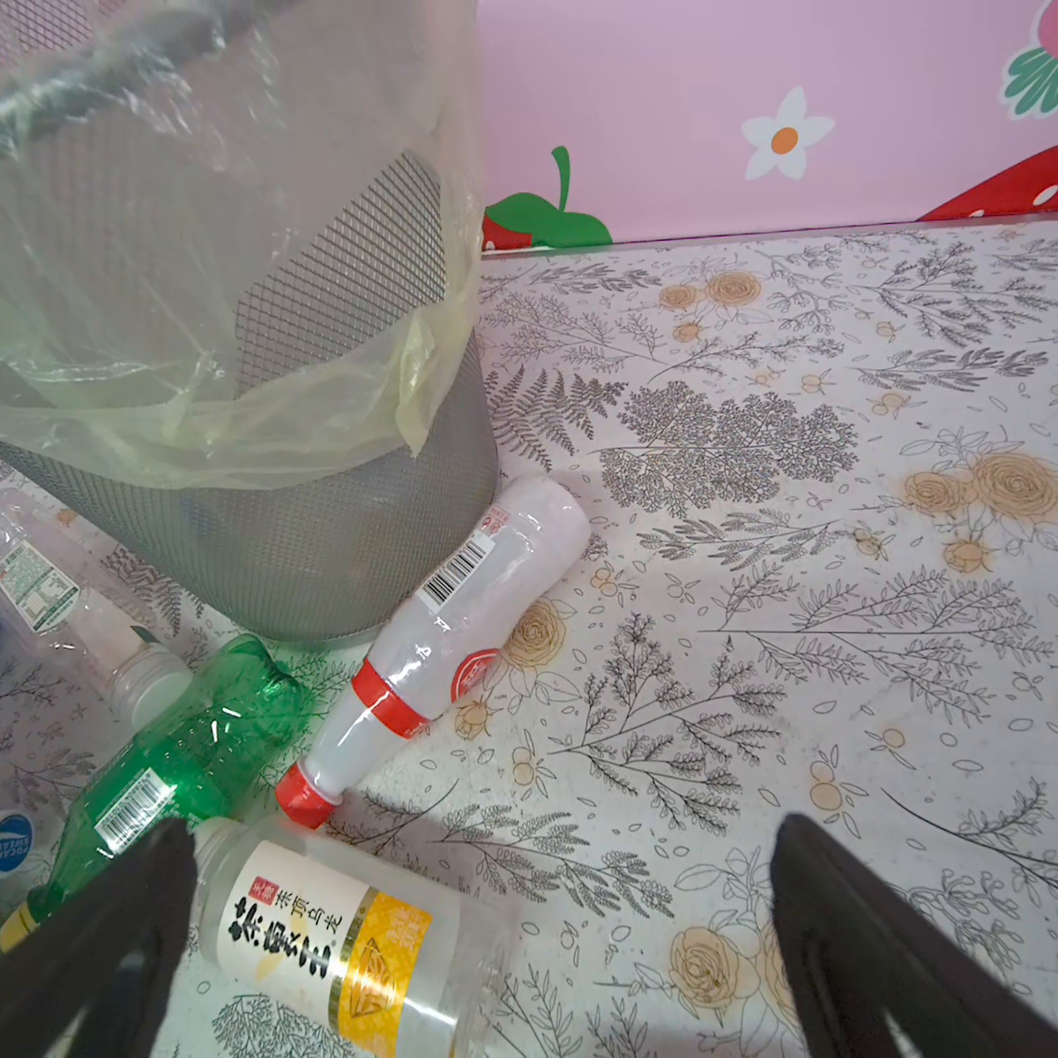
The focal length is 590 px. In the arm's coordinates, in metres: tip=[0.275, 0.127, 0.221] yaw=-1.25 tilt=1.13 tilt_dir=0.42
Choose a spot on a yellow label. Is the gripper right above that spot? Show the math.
Yellow label: pixel (383, 949)
Where the gripper would land: (571, 945)
Error right in the image ≈ -0.067 m
Error up in the image ≈ -0.003 m
Image right, in the arm's axes = (cos(yaw), sin(yaw)) = (cos(-1.25), sin(-1.25)) = (0.315, -0.949)
Image up, in the arm's axes = (-sin(yaw), cos(yaw)) = (0.949, 0.315)
Move = error right * image right + error up * image up = -0.067 * (0.315, -0.949) + (-0.003) * (0.949, 0.315) = (-0.024, 0.063) m
Target = tip + move = (0.275, 0.127) + (-0.024, 0.063) = (0.251, 0.190) m
Length of the move = sqrt((-0.024)^2 + 0.063^2) = 0.067 m
Lined up (within 0.02 m)? 0.067 >= 0.02, so no
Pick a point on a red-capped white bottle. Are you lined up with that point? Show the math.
Red-capped white bottle: pixel (443, 637)
Where the gripper would land: (571, 945)
Error right in the image ≈ -0.048 m
Error up in the image ≈ 0.117 m
Image right, in the arm's axes = (cos(yaw), sin(yaw)) = (cos(-1.25), sin(-1.25)) = (0.315, -0.949)
Image up, in the arm's axes = (-sin(yaw), cos(yaw)) = (0.949, 0.315)
Move = error right * image right + error up * image up = -0.048 * (0.315, -0.949) + 0.117 * (0.949, 0.315) = (0.096, 0.082) m
Target = tip + move = (0.275, 0.127) + (0.096, 0.082) = (0.371, 0.209) m
Length of the move = sqrt(0.096^2 + 0.082^2) = 0.126 m
Lined up (within 0.02 m)? 0.126 >= 0.02, so no
